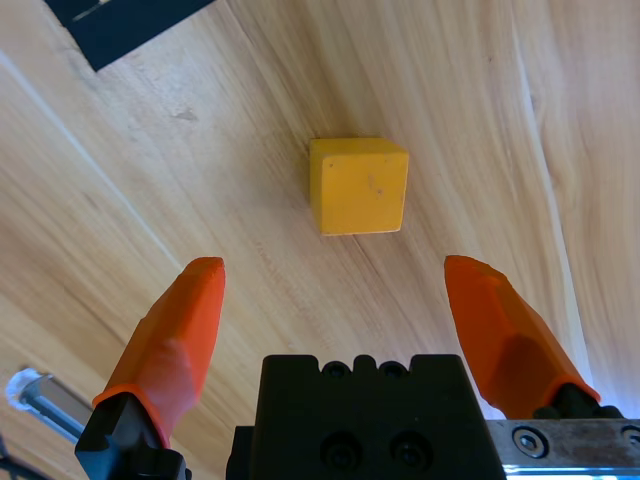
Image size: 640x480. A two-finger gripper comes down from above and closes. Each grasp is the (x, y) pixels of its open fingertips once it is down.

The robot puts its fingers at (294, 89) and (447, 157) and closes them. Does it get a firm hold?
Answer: No

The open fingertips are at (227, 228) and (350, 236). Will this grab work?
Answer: No

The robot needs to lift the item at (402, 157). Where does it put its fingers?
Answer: [[271, 139], [415, 208]]

